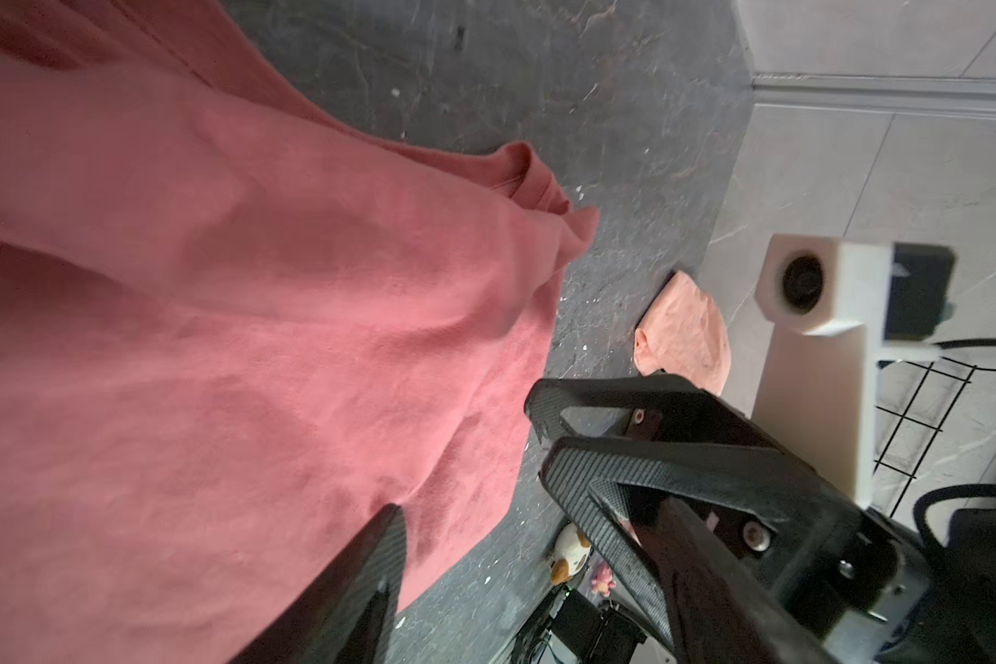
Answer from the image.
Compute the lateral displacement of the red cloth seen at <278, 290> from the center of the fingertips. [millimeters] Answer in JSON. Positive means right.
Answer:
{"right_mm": -60}
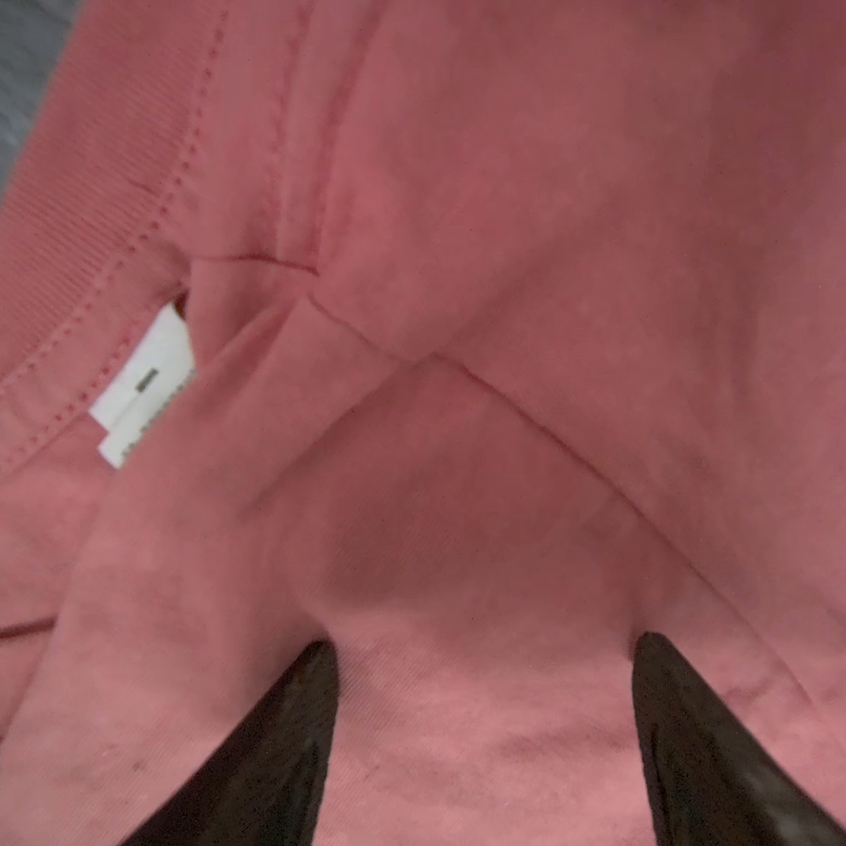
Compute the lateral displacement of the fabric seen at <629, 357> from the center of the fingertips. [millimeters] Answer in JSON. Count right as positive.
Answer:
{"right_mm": 29}
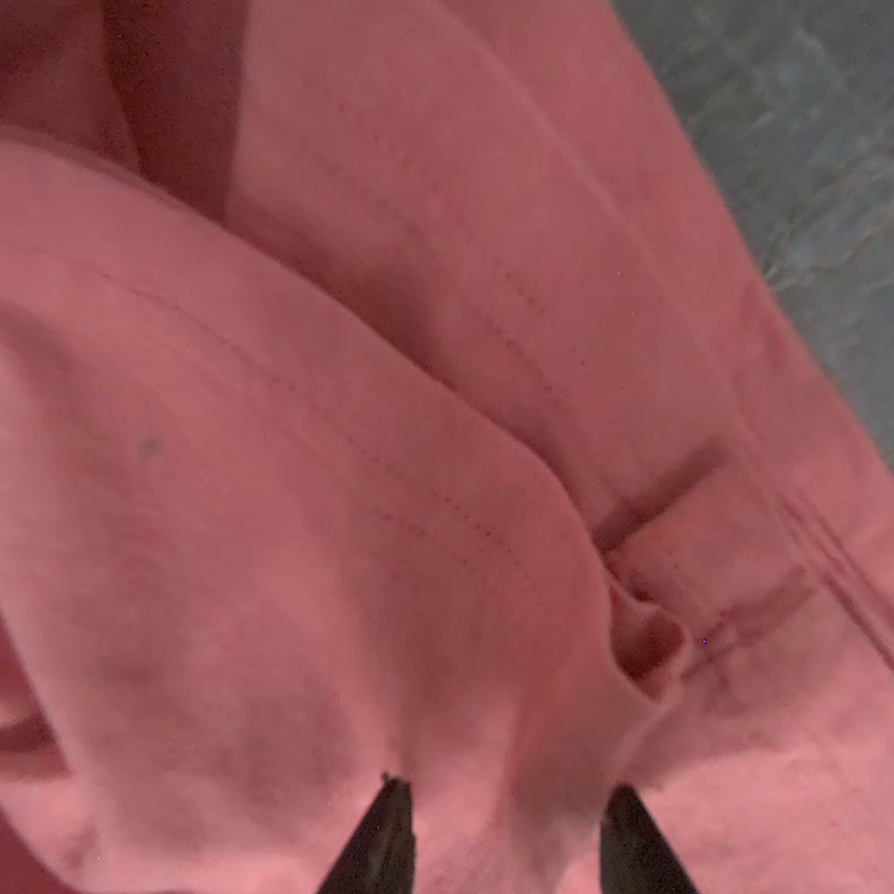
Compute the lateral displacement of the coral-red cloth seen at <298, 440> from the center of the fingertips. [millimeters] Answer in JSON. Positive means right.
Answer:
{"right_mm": -30}
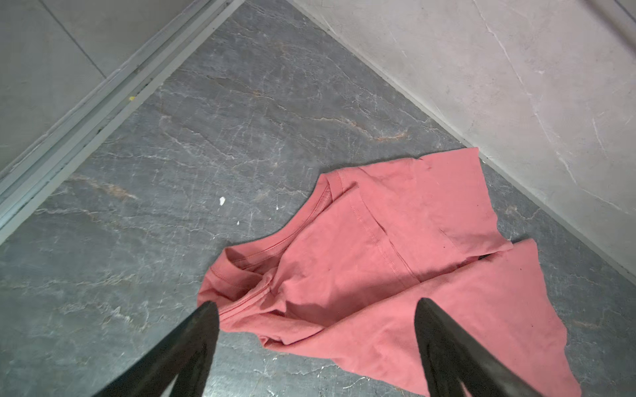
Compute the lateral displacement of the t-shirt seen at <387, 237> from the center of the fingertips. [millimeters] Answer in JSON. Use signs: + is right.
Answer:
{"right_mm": 112}
